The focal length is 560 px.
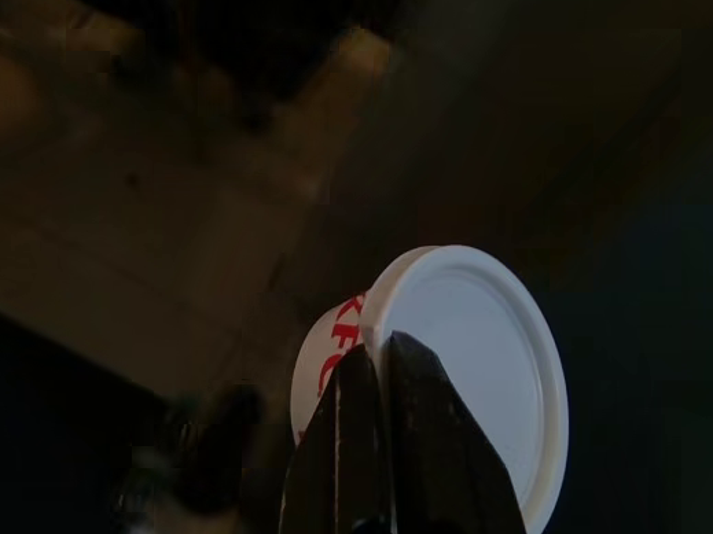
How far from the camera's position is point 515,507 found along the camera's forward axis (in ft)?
0.232

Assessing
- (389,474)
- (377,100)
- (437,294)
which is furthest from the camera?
(377,100)

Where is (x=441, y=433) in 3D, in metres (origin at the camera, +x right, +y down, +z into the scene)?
(0.012, 0.024, 0.079)

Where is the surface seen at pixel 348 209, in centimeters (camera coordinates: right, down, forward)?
(-1.5, -9.7, 94.6)

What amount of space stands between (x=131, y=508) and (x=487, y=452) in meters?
0.827

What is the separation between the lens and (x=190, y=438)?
0.865 meters

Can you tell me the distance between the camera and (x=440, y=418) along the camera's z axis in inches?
3.23

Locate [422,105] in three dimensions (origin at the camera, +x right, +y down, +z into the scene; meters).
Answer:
(0.096, -0.237, 0.820)

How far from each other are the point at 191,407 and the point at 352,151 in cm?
49.0

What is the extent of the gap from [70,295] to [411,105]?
65.4 centimetres

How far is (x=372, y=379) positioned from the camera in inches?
3.53

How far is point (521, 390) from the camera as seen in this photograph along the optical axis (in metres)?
0.149

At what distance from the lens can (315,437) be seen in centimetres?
7.9

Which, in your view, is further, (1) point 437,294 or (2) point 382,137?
(2) point 382,137

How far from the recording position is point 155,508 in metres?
0.792

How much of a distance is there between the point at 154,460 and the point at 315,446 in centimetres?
82.4

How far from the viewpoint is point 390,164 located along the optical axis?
880 millimetres

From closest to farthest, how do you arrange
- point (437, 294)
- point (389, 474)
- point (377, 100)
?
point (389, 474), point (437, 294), point (377, 100)

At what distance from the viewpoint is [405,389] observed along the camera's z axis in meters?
0.088

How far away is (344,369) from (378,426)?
13 millimetres

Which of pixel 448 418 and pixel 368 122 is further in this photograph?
pixel 368 122

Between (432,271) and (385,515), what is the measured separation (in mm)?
67

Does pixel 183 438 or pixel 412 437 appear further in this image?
pixel 183 438
